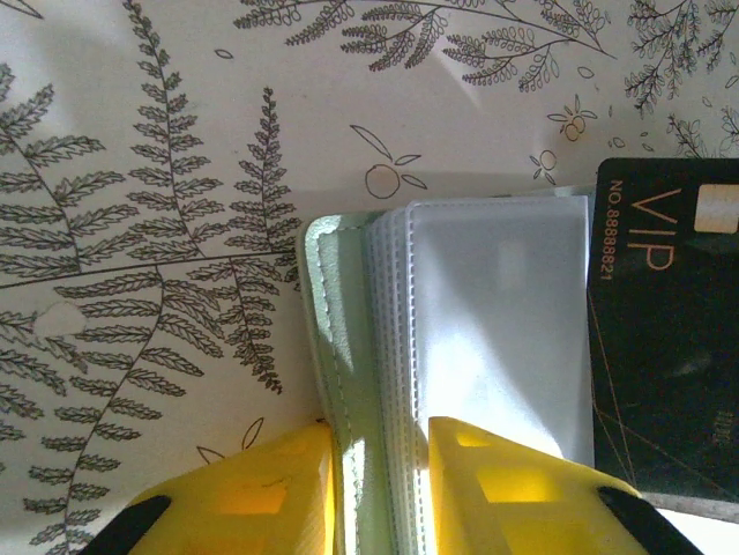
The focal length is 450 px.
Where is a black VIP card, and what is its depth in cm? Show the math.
Pixel: (663, 282)
Edge pixels: (663, 158), (663, 493)
Size in pixels = 493 - 158 = 335 px
Real size ≈ 8.2 cm
Distance = focal length · real size / size in pixels = 450 · 8.2 / 335 = 11.0 cm
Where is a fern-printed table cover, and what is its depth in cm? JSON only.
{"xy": [176, 133], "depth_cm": 8.3}
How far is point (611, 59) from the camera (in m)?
0.13
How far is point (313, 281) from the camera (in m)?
0.09
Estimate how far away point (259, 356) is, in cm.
9.1
